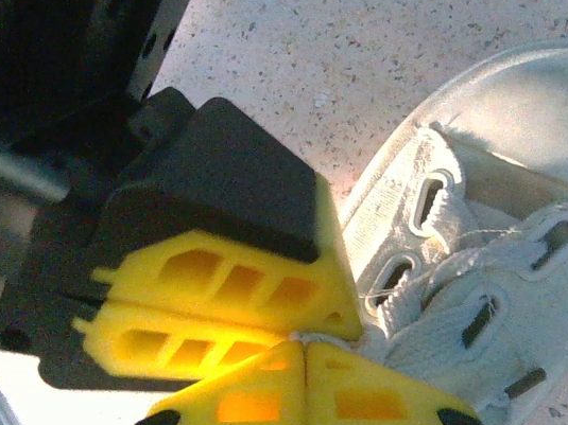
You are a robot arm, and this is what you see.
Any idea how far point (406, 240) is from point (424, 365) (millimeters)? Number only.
41
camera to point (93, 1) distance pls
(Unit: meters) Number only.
0.069
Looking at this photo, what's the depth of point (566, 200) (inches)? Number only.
4.6
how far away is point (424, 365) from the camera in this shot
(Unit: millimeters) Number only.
109
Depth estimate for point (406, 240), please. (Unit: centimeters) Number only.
13.4
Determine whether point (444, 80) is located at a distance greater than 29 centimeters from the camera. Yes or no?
No.
